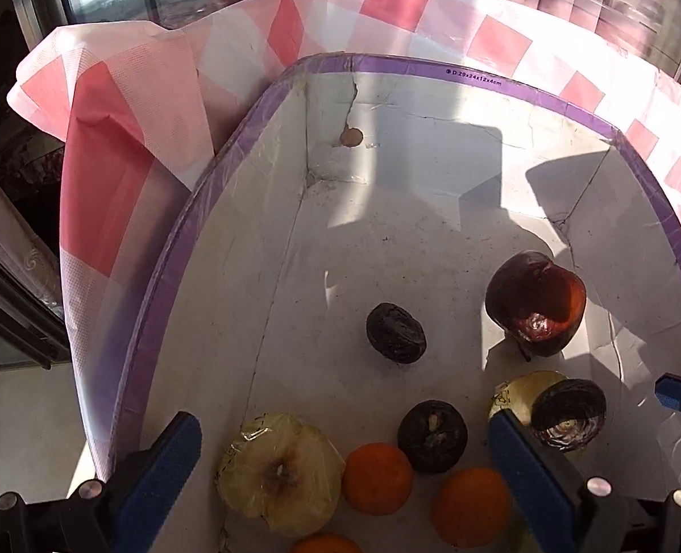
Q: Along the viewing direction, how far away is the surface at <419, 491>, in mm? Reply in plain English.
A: From the viewpoint of this photo, the surface at <419, 491> is 166 mm away.
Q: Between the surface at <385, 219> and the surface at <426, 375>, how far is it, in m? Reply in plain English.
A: The 3D distance between the surface at <426, 375> and the surface at <385, 219> comes to 0.125 m.
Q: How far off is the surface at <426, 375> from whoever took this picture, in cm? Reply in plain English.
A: In this image, the depth of the surface at <426, 375> is roughly 20.7 cm.
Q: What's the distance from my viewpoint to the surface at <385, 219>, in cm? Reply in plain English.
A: The depth of the surface at <385, 219> is 27.2 cm.
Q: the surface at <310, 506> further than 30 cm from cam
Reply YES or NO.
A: NO
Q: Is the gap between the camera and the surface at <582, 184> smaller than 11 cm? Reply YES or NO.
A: NO
